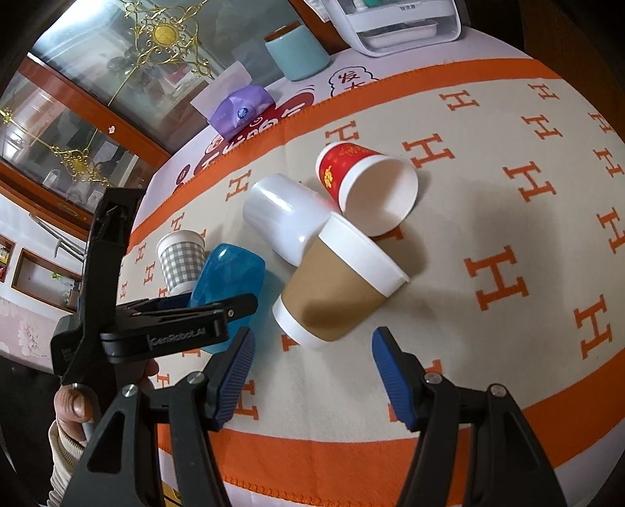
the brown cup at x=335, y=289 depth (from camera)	5.8 inches.
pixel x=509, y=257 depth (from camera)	5.6 inches.
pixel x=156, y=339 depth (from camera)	4.2 inches.
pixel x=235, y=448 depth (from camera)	7.7 inches.
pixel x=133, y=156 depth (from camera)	49.9 inches.
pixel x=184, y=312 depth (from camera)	5.6 inches.
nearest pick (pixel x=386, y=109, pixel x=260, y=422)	Pixel x=260, y=422.
